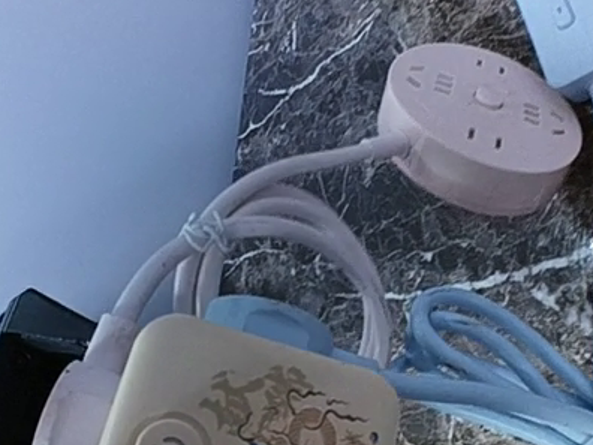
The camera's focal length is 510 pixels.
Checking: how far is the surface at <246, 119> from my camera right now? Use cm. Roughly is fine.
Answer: I'd say 64 cm.
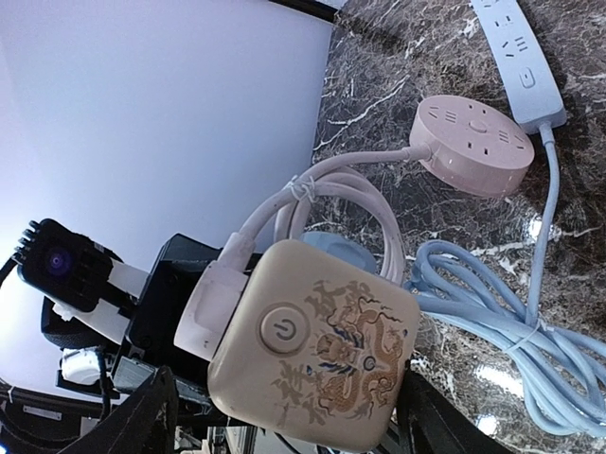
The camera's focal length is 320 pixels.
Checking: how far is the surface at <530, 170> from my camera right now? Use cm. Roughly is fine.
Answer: I'd say 22 cm.
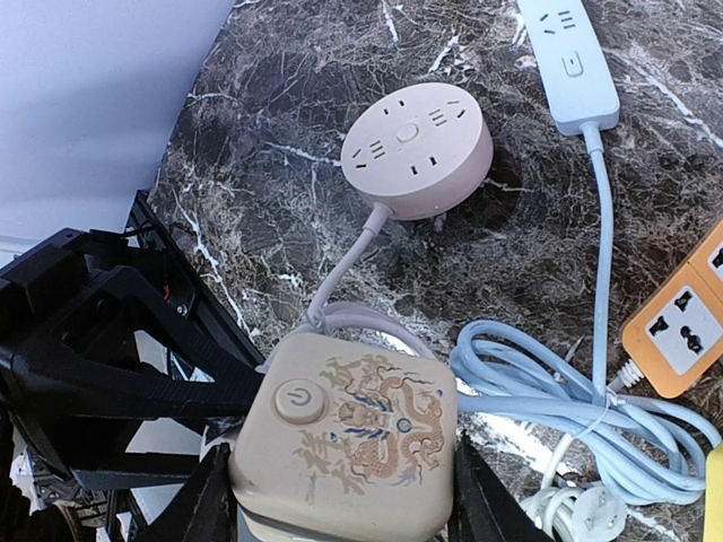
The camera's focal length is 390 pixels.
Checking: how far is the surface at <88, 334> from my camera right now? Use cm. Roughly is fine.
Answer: I'd say 12 cm.
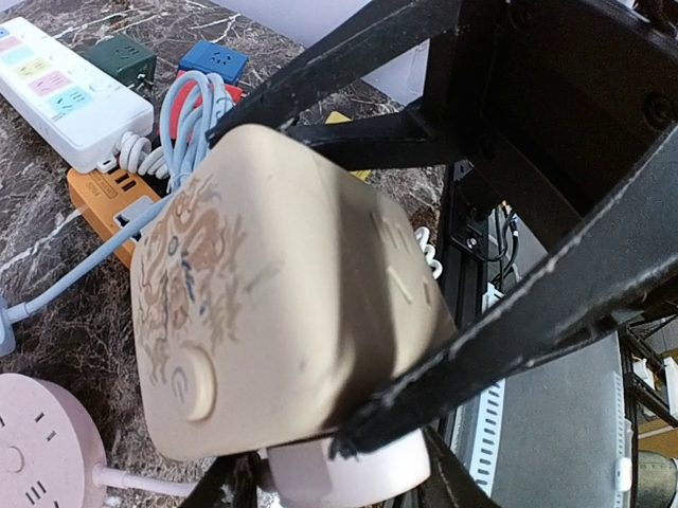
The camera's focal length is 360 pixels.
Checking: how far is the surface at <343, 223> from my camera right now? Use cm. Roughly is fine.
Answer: I'd say 6 cm.
